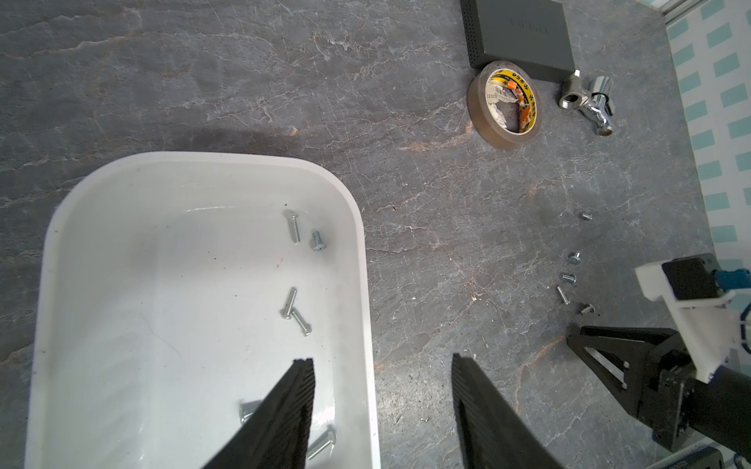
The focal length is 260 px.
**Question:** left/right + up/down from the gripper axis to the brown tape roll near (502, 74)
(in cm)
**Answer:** right 15.1cm and up 10.1cm

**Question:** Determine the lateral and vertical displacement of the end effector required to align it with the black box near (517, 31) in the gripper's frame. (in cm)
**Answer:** right 17.4cm and up 14.6cm

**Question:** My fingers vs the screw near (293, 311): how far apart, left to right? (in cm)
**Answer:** left 7.0cm

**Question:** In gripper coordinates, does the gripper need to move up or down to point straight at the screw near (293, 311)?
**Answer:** down

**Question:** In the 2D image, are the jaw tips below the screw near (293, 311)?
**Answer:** yes

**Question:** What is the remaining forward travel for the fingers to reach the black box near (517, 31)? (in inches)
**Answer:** 13.2in

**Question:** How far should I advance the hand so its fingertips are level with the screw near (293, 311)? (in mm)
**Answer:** 101mm

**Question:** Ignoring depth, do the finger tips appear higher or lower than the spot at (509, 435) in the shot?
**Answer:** higher

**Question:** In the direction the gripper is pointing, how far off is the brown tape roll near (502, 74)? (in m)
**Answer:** 0.304m

